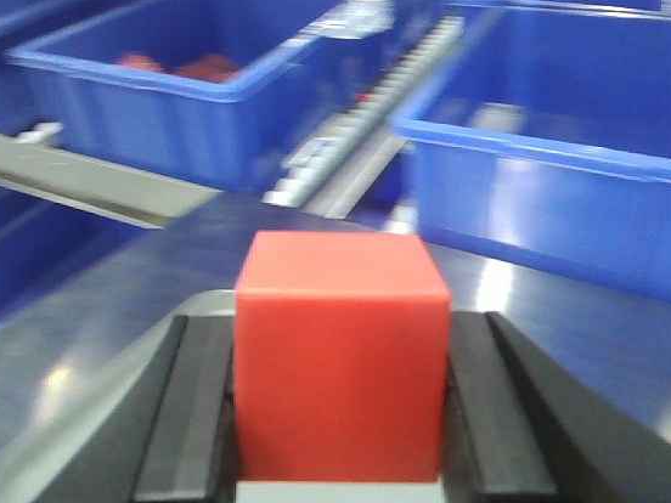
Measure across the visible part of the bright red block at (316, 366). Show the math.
Real size ~ 3.5 cm
Edges: (233, 366), (447, 366)
Apparent size = 447 - 233 = 214 px
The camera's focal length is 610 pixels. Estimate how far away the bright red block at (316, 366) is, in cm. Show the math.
Depth = focal length * real size / apparent size = 610 * 3.5 / 214 = 10.0 cm
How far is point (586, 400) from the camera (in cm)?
8.7
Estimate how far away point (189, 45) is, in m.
1.04
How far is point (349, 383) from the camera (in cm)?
9.9
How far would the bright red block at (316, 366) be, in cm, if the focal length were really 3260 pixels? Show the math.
Depth = focal length * real size / apparent size = 3260 * 3.5 / 214 = 53.3 cm
